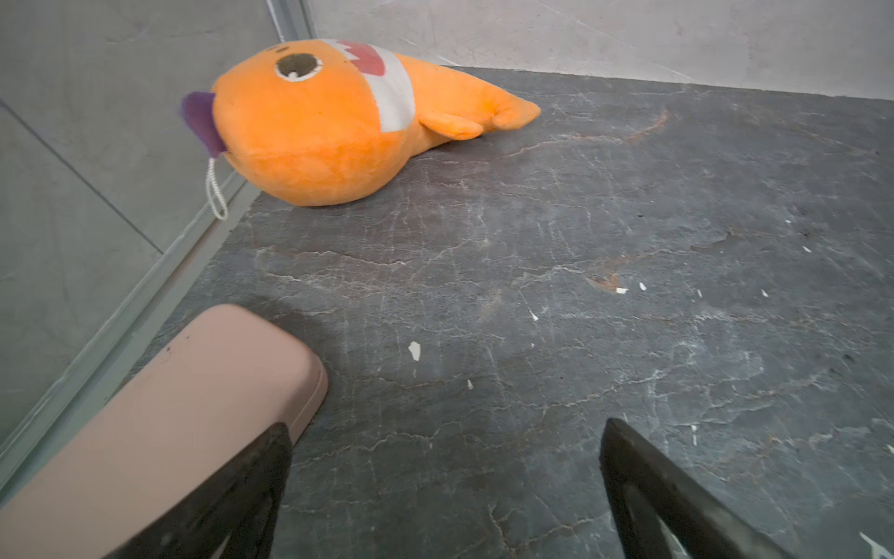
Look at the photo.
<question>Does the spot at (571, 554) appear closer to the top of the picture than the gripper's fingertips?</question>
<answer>No.</answer>
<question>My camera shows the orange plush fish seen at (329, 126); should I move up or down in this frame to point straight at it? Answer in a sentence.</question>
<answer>In the wrist camera frame, the gripper points at the orange plush fish seen at (329, 126) by going up.</answer>
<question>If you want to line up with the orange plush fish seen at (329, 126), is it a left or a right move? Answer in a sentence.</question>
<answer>To grasp the orange plush fish seen at (329, 126), the jaws have to slide left.</answer>
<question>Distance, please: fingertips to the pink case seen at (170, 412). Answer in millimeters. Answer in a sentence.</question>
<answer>From the end effector fingertips to the pink case seen at (170, 412) it is 117 mm.</answer>
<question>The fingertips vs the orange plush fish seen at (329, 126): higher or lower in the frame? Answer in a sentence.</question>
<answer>In the frame, the fingertips appear lower than the orange plush fish seen at (329, 126).</answer>
